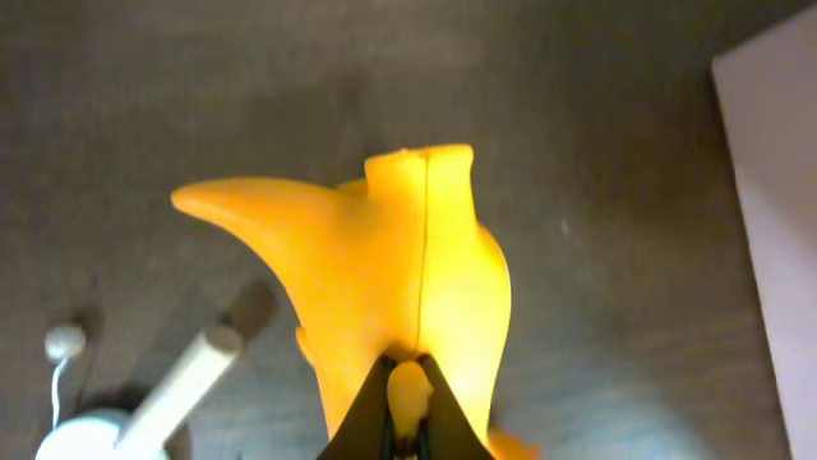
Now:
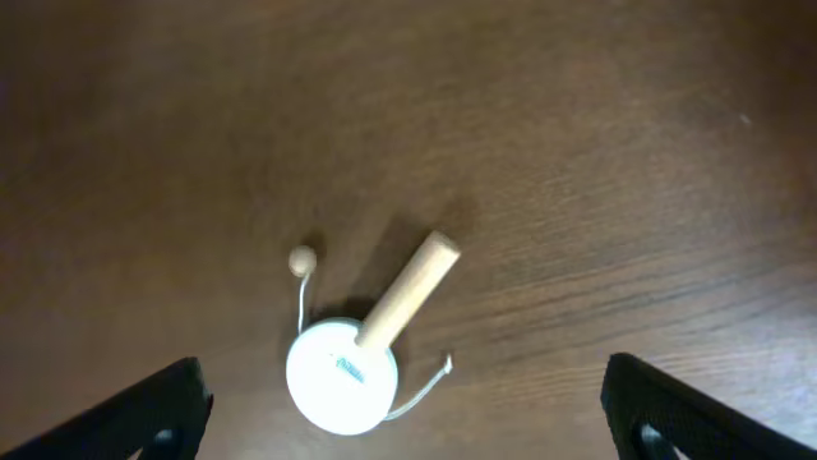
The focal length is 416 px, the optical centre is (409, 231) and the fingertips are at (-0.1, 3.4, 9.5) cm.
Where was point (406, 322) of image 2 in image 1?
[181, 423]
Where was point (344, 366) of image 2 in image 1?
out of view
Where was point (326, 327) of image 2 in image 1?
[82, 425]
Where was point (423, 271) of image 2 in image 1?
[188, 374]
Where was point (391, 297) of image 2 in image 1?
[156, 397]
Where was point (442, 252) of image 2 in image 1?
[209, 355]
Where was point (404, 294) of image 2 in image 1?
[170, 395]
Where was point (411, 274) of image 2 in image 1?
[176, 375]
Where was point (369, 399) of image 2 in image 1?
out of view
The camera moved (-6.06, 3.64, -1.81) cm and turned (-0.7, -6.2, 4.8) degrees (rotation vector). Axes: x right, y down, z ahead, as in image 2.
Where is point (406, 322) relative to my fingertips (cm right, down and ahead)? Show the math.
Match in image 1: (181, 423)
Lens distortion: small
With the camera's turn undone = (181, 423) rotated by (0.7, 6.2, -4.8) degrees = (253, 423)
Parallax in x = 253 - 406 = -153 px
Pixels from centre = 253 - 409 = -156 px
Depth = (focal length * move right - pixels from centre * move ahead) / parallax = (416 * (-6.06) - (-156) * (-1.81)) / (-153) = (-2520.96 - 282.36) / (-153) = -2803.32 / (-153) = 18.3 cm
Right of the camera = (x - centre x) * depth / focal length = (406 - 409) * 18.3 / 416 = -0.1 cm
Down from the camera = (y - centre y) * depth / focal length = (322 - 231) * 18.3 / 416 = 4.0 cm
Offset = (right, down, depth) - fingertips = (-0.1, 4.0, 18.3) - (-0.1, 3.4, 9.5) = (0.0, 0.6, 8.8) cm
Between the fingers? no
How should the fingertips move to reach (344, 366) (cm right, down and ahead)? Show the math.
Match in image 1: out of view, so can't triangulate
Estimated depth ~ 18.1 cm
Right of the camera = (x - centre x) * depth / focal length = (344 - 409) * 18.1 / 416 = -2.8 cm
Down from the camera = (y - centre y) * depth / focal length = (366 - 231) * 18.1 / 416 = 5.9 cm
Offset = (right, down, depth) - fingertips = (-2.8, 5.9, 18.1) - (-0.1, 3.4, 9.5) = (-2.7, 2.5, 8.6) cm
Between the fingers? no
